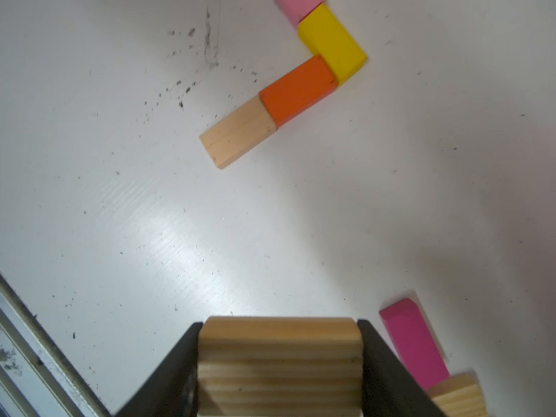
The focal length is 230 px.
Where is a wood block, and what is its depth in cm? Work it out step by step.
Pixel: (241, 131)
Edges: (208, 153), (267, 112)
Span in pixels = √((267 - 208)² + (153 - 112)²) = 72 px
Real span ≈ 5.9 cm
Depth = focal length · real span / span in pixels = 230 · 5.9 / 72 = 18.8 cm
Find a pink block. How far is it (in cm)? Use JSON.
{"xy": [408, 330], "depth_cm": 19.1}
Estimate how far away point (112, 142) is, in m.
0.21
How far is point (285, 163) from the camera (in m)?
0.21
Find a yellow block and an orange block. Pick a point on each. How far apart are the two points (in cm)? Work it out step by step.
Yellow block: at (324, 37), depth ≈ 20.5 cm
Orange block: at (287, 97), depth ≈ 19.9 cm
Difference across the image ≈ 6.2 cm
Depth difference = 20.5 - 19.9 = 0.6 cm
Distance = √(difference across the image² + depth difference²) = √(6.2² + 0.6²) = 6.2 cm
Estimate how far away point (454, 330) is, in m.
0.21
